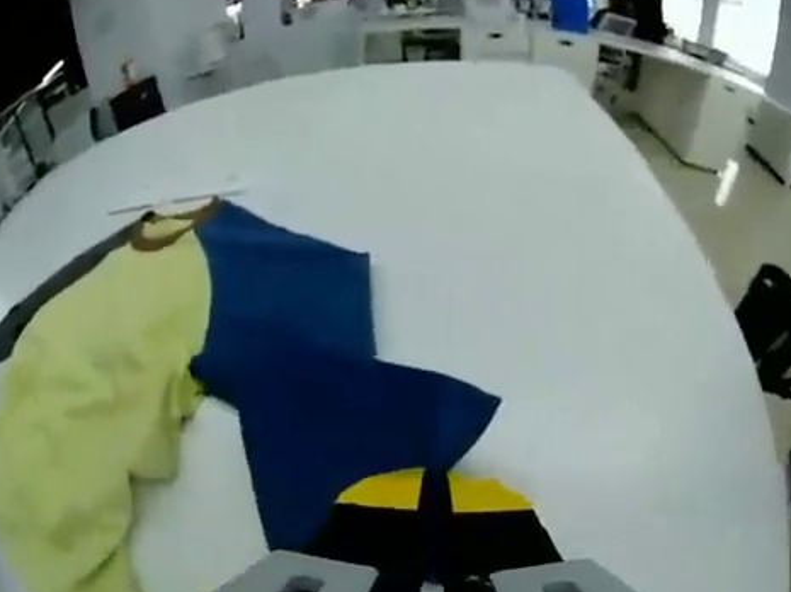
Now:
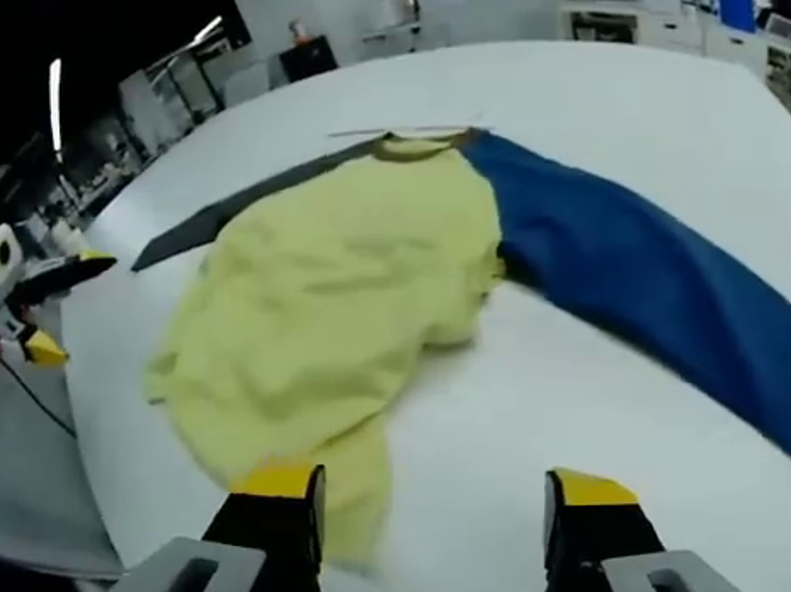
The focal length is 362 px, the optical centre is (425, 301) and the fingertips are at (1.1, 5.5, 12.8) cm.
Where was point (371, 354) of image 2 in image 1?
[98, 493]
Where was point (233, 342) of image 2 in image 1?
[23, 476]
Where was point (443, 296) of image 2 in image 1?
[146, 427]
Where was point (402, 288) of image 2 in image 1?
[121, 416]
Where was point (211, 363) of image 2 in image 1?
[12, 497]
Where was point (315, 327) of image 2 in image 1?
[71, 459]
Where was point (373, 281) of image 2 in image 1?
[106, 406]
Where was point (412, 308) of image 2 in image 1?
[126, 440]
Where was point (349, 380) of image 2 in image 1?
[91, 517]
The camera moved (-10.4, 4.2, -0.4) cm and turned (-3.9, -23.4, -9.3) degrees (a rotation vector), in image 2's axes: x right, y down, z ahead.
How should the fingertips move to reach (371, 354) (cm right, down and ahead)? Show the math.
Same point in image 1: (98, 493)
Lens distortion: too large to triangulate
Depth by eye ≈ 20.2 cm
Right of the camera = (x − centre x) × depth / focal length = (371 − 425) × 20.2 / 362 = -3.0 cm
Down from the camera = (y − centre y) × depth / focal length = (354 − 301) × 20.2 / 362 = 3.0 cm
Offset = (right, down, depth) − fingertips = (-3.0, 3.0, 20.2) − (1.1, 5.5, 12.8) = (-4.1, -2.5, 7.4) cm
Would closing now pinch that exact spot? no
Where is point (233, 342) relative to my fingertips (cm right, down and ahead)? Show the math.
Same point in image 1: (23, 476)
Lens distortion: too large to triangulate
Depth by eye ≈ 22.7 cm
Right of the camera ≈ -13.4 cm
Down from the camera ≈ 2.9 cm
Offset = (right, down, depth) − fingertips = (-13.4, 2.9, 22.7) − (1.1, 5.5, 12.8) = (-14.5, -2.6, 9.9) cm
Would closing now pinch that exact spot? no
